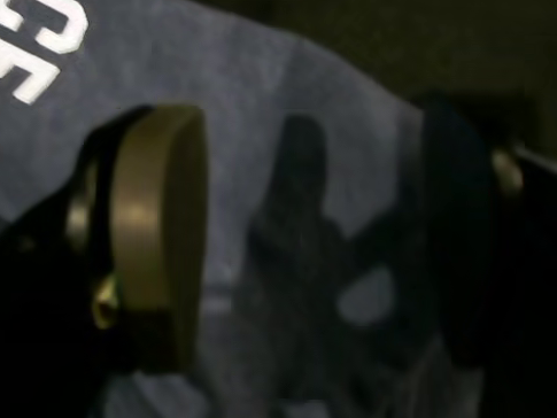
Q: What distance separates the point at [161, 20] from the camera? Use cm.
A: ~21.3 cm.
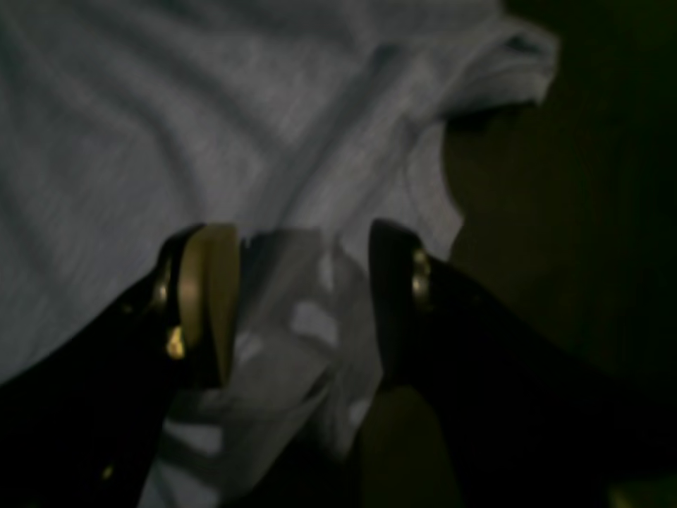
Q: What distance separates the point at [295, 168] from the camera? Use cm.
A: ~23.7 cm.
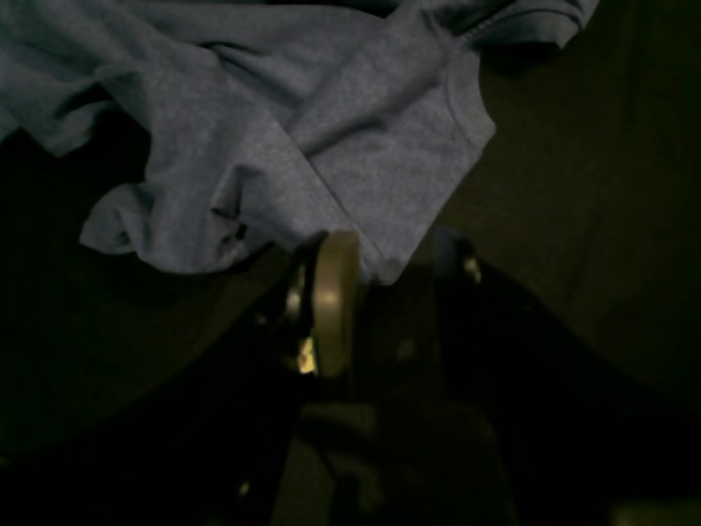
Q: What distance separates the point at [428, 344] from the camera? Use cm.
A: ~27.0 cm.
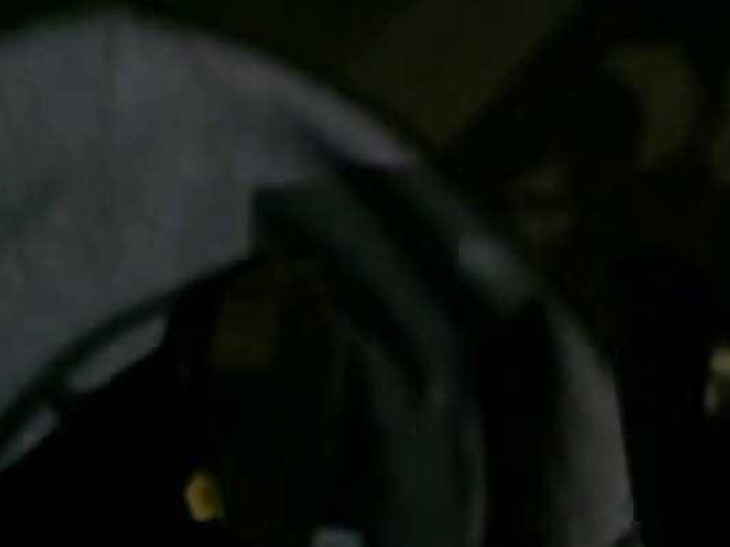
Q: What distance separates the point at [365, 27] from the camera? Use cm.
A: ~12.7 cm.
